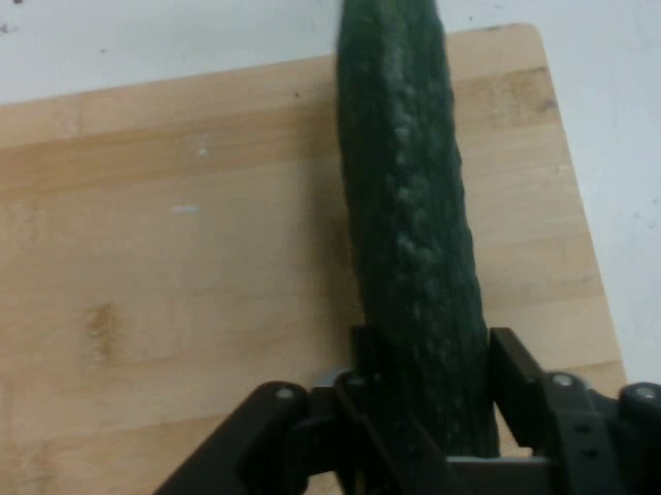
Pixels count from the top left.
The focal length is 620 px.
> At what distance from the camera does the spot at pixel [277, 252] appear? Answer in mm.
218 mm
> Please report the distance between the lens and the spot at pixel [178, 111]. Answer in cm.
23.1 cm
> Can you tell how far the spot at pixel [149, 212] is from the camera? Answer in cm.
22.3 cm
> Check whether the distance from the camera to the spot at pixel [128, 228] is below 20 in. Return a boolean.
True
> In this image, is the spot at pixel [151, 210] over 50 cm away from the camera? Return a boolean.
False
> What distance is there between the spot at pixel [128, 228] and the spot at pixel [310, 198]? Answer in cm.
6.5 cm
